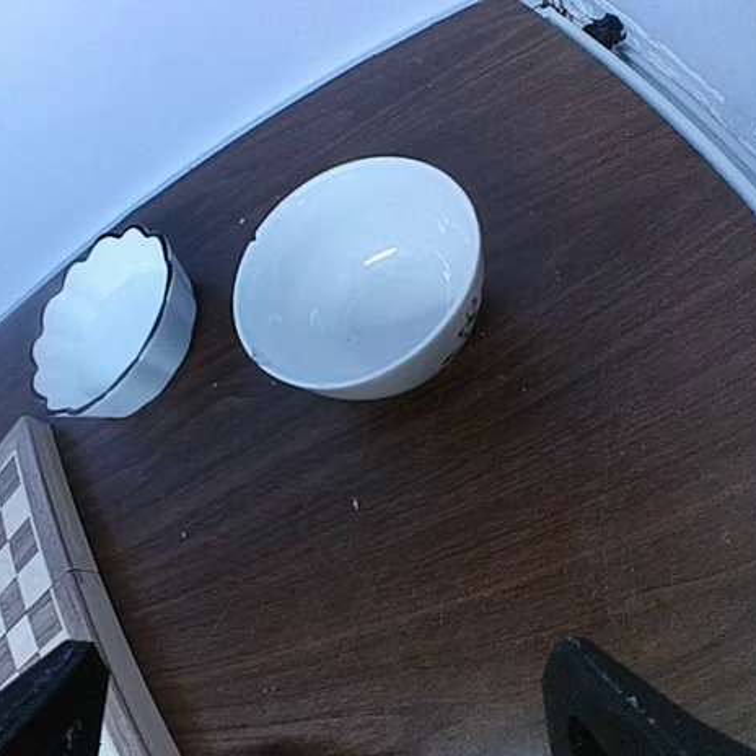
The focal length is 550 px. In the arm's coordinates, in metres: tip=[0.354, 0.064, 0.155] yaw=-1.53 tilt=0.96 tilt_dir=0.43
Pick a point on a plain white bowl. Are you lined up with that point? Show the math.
Plain white bowl: pixel (357, 300)
Going straight down, the gripper lands at: (490, 646)
Offset right in the picture ~ -0.041 m
Offset up in the picture ~ 0.167 m
Picture right, in the arm's axes = (cos(yaw), sin(yaw)) = (cos(-1.53), sin(-1.53)) = (0.041, -0.999)
Picture up, in the arm's axes = (-sin(yaw), cos(yaw)) = (0.999, 0.041)
Move = offset right * picture right + offset up * picture up = -0.041 * (0.041, -0.999) + 0.167 * (0.999, 0.041) = (0.165, 0.048) m
Target = tip + move = (0.354, 0.064) + (0.165, 0.048) = (0.519, 0.112) m
Distance to move = sqrt(0.165**2 + 0.048**2) = 0.172 m
Lined up (within 0.02 m)? 0.172 >= 0.02, so no
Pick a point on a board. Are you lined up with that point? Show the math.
Board: pixel (5, 585)
Going straight down, the gripper lands at: (490, 646)
Offset right in the picture ~ -0.312 m
Offset up in the picture ~ 0.030 m
Picture right, in the arm's axes = (cos(yaw), sin(yaw)) = (cos(-1.53), sin(-1.53)) = (0.041, -0.999)
Picture up, in the arm's axes = (-sin(yaw), cos(yaw)) = (0.999, 0.041)
Move = offset right * picture right + offset up * picture up = -0.312 * (0.041, -0.999) + 0.030 * (0.999, 0.041) = (0.017, 0.313) m
Target = tip + move = (0.354, 0.064) + (0.017, 0.313) = (0.371, 0.377) m
Distance to move = sqrt(0.017**2 + 0.313**2) = 0.313 m
Lined up (within 0.02 m)? 0.313 >= 0.02, so no
